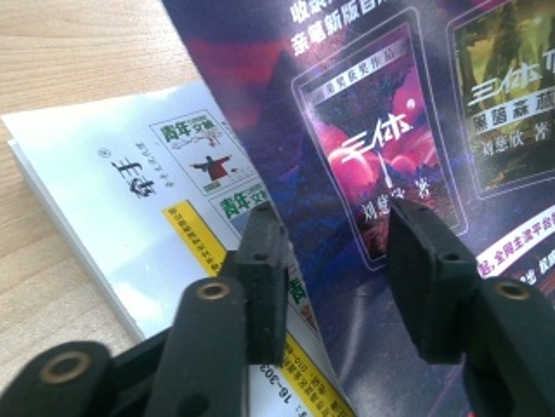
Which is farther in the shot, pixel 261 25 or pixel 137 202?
pixel 137 202

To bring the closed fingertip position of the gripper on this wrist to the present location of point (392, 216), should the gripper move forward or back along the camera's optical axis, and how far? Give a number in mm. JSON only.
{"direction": "back", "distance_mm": 20}

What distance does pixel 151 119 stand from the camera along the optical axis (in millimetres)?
138

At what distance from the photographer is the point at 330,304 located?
4.42 inches

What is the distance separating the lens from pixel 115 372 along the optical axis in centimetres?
6.3

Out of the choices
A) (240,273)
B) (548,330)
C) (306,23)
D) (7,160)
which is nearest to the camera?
(548,330)

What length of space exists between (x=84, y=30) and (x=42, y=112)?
87 millimetres

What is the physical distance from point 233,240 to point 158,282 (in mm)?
26

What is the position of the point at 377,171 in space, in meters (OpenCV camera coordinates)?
(0.031, -0.011, 0.114)

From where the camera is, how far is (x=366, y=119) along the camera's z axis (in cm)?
10.7

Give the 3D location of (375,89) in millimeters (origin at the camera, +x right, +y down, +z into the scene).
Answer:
(26, -31, 97)

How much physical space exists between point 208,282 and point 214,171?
0.224 ft

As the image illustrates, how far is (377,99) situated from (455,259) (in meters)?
0.049

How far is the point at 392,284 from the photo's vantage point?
3.67 inches

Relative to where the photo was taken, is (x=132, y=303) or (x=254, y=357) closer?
(x=254, y=357)

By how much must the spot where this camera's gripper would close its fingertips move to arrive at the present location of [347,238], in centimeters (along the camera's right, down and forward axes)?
(0.4, 0.1, -0.4)

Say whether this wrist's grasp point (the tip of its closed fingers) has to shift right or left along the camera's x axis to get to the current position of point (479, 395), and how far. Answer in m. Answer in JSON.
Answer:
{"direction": "right", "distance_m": 0.019}

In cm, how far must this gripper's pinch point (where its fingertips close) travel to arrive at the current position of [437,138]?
4.6

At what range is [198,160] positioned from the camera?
13.6cm

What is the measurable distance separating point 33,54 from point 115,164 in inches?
3.49

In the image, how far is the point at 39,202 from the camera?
0.136 meters

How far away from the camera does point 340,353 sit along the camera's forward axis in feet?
0.368

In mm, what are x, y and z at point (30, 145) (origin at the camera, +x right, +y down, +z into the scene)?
(-73, -19, 115)

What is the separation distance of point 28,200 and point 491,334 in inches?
5.71

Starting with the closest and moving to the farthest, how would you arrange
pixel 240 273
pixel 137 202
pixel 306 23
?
pixel 240 273
pixel 306 23
pixel 137 202

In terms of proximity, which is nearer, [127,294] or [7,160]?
[127,294]

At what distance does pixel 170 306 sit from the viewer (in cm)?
10.8
